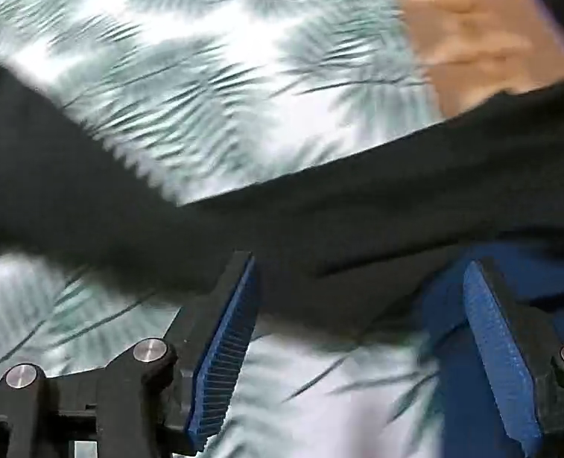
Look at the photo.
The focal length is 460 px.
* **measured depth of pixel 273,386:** 22cm
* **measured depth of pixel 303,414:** 21cm
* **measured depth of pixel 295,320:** 22cm
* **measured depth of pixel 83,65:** 37cm
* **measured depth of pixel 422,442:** 18cm
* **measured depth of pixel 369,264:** 21cm
